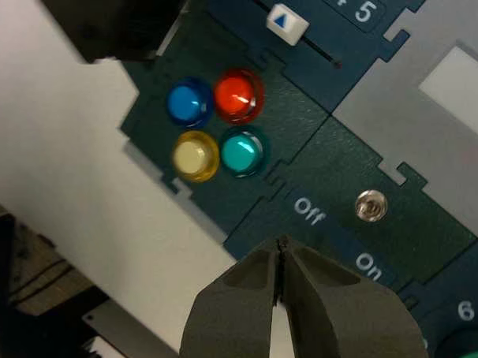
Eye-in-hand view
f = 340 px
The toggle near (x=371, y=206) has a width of 1.7 cm.
